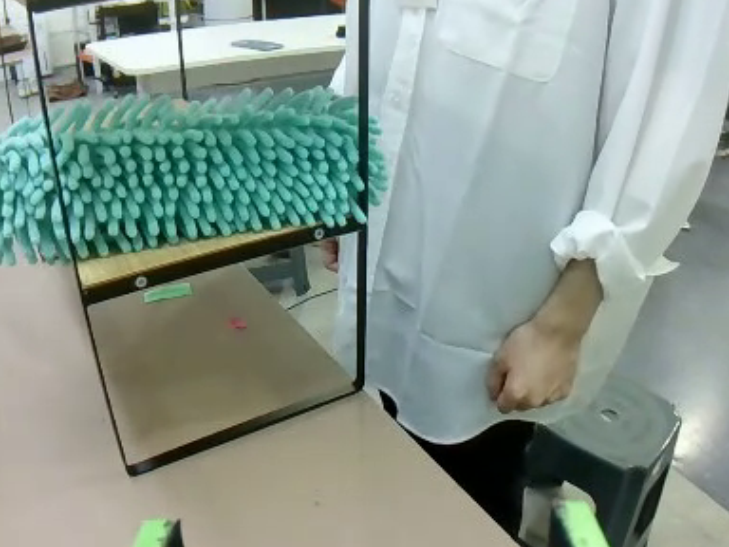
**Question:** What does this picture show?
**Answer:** It shows a fluffy teal duster resting on a small wooden shelf with a black frame, while a person in a white shirt stands next to the table.

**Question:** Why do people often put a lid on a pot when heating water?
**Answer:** A lid traps heat, so the water boils faster.

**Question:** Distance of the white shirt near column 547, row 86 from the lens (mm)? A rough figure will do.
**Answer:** 549 mm

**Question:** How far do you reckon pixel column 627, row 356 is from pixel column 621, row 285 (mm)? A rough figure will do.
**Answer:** 1563 mm

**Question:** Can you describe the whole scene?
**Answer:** A small shelf unit with a thin black frame stands on a tabletop, holding a fluffy teal item with many soft strands. A person in a loose white shirt stands beside the table near a dark stool, with another light-coloured table in the background. Two bright green gripper tips can be seen at the bottom edge.

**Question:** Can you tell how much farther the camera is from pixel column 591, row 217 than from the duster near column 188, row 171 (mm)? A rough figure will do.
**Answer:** 127 mm

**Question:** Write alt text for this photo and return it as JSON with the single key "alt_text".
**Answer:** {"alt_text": "A fluffy teal duster lying on a small black-framed shelf on a table, with a person in a white shirt standing beside it"}

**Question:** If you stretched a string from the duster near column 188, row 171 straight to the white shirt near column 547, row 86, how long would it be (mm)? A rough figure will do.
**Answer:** 304 mm

